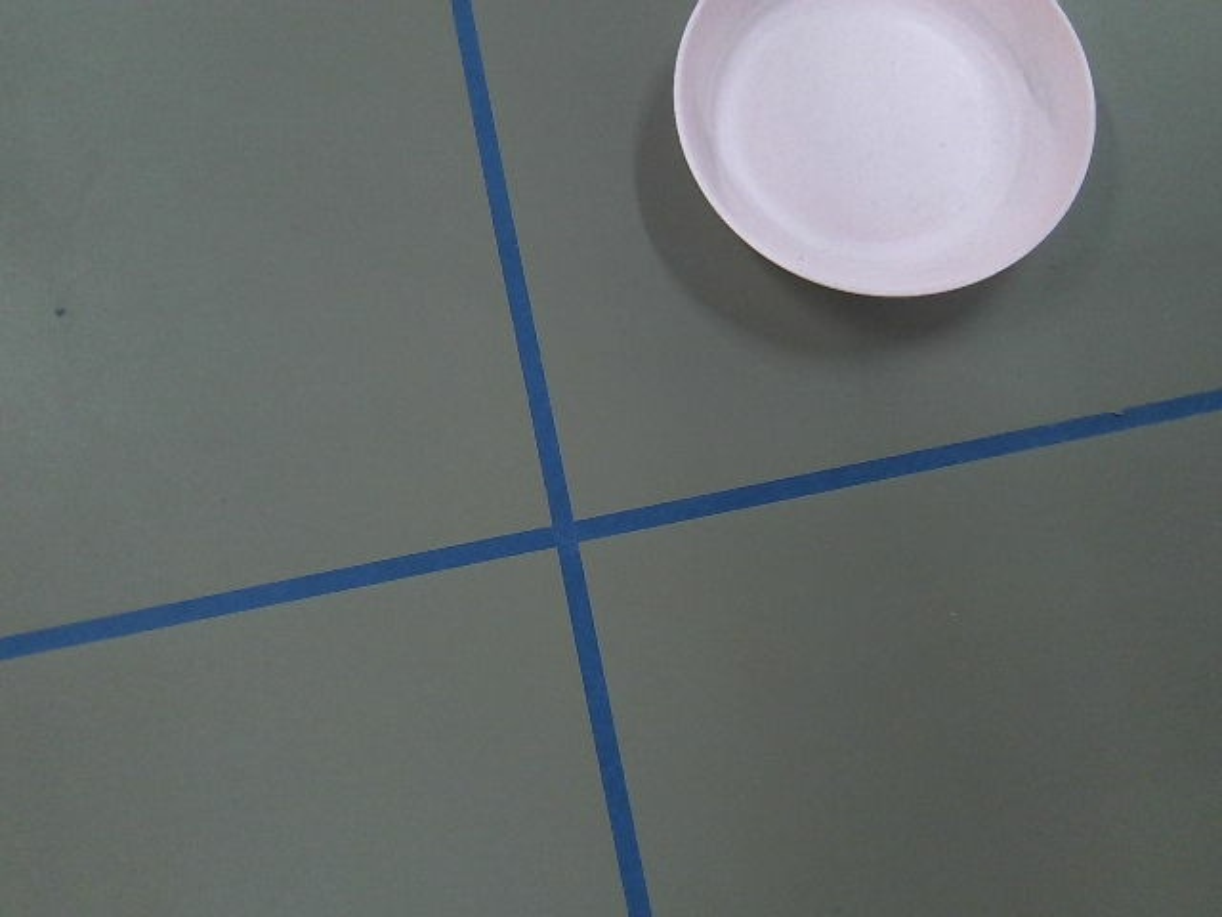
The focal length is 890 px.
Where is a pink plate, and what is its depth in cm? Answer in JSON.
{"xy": [892, 148], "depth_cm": 43.8}
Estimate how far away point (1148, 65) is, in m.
0.452
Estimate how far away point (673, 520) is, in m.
0.416
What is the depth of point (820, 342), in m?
0.429
